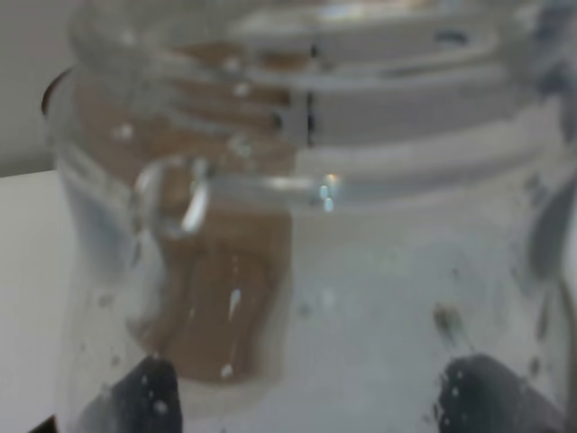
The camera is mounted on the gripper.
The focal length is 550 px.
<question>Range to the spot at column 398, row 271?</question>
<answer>Depth: 21.8 cm.</answer>
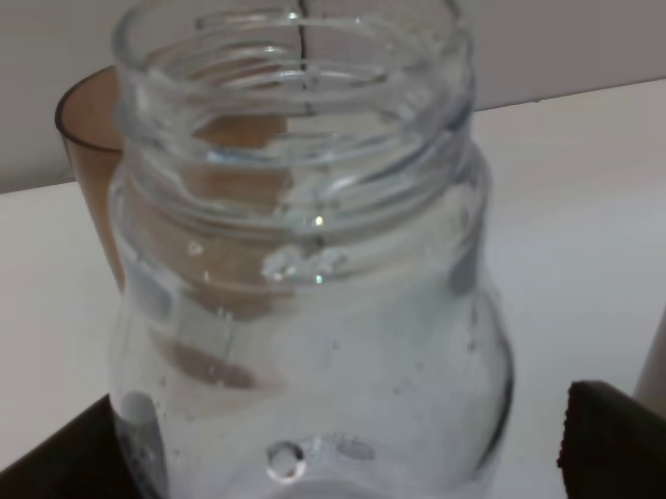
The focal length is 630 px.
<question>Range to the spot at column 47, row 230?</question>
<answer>Depth: 28.1 cm.</answer>
